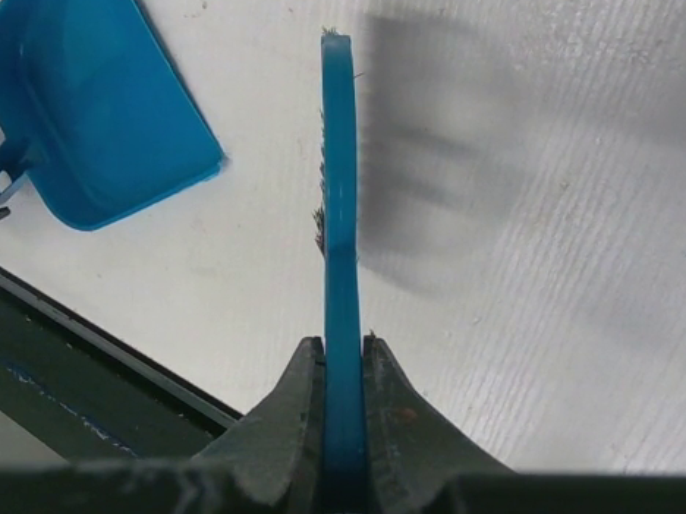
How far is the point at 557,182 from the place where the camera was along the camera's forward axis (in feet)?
0.71

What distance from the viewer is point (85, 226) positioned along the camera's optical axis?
0.36m

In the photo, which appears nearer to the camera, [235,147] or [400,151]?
[400,151]

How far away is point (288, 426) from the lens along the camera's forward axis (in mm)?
89

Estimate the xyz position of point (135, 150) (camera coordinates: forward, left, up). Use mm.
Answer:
(326, 106, 55)

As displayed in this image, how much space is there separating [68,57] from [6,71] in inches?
2.16

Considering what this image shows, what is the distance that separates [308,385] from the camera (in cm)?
10.8

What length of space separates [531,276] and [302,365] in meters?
0.14

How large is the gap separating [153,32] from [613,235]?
216 millimetres

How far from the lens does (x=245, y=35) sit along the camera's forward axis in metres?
0.27

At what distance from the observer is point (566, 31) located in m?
0.20

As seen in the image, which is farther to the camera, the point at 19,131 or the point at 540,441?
the point at 19,131

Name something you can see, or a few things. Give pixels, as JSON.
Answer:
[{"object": "blue brush", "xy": [339, 199]}]

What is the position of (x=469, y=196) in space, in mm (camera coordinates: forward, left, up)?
(236, -47, 22)

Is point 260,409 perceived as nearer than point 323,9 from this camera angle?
Yes

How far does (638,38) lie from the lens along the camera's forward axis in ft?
0.62

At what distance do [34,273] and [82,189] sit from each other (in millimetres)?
100

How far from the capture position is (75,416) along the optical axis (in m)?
0.47
